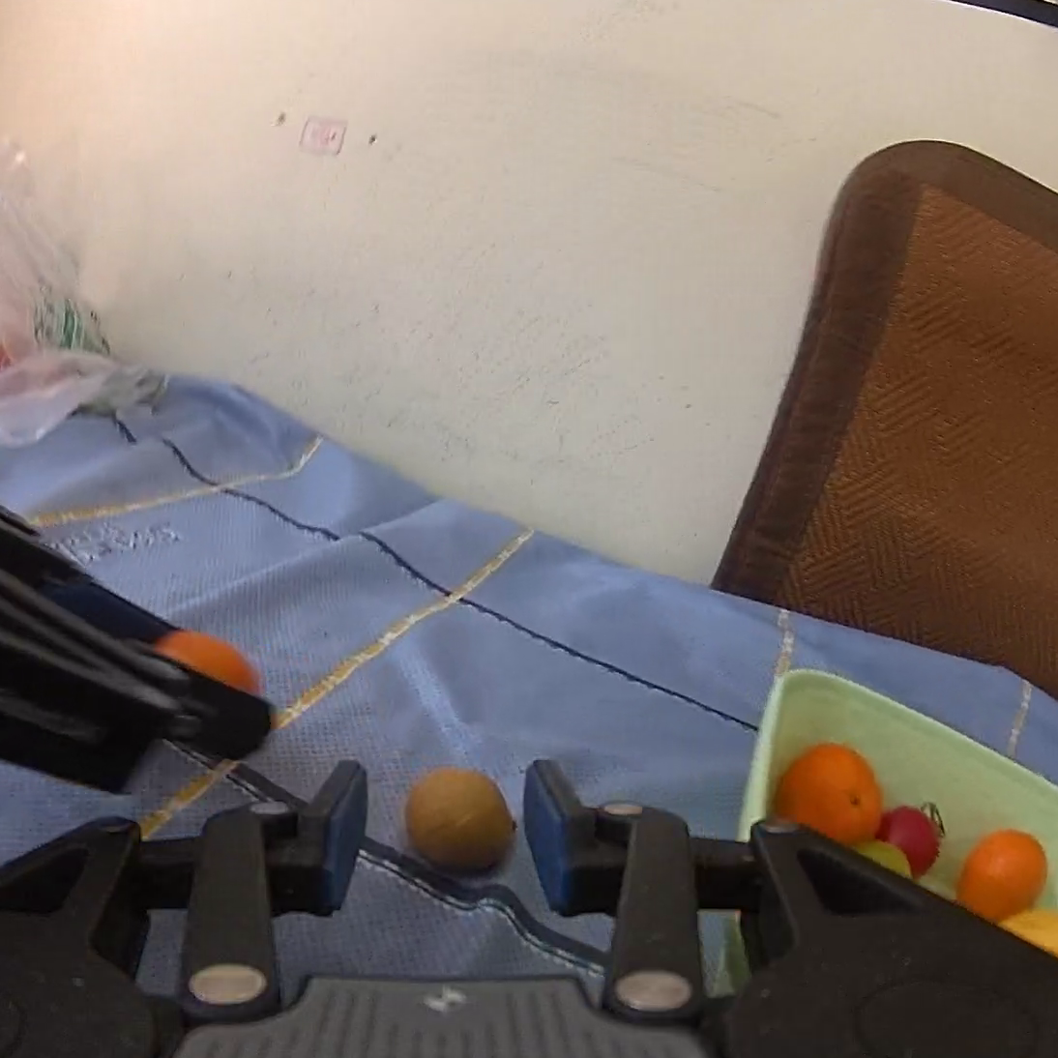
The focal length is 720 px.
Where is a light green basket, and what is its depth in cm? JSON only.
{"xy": [921, 761], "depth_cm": 21.3}
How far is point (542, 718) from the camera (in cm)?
25.6
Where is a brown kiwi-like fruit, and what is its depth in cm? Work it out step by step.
Pixel: (458, 822)
Opposite edges: (455, 868), (464, 769)
Span in pixels = sqrt((464 - 455)^2 + (868 - 769)^2) = 99 px
Real span ≈ 2.6 cm
Depth = focal length * real span / span in pixels = 720 * 2.6 / 99 = 18.9 cm
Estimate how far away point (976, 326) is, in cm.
25.9
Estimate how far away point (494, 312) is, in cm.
39.4
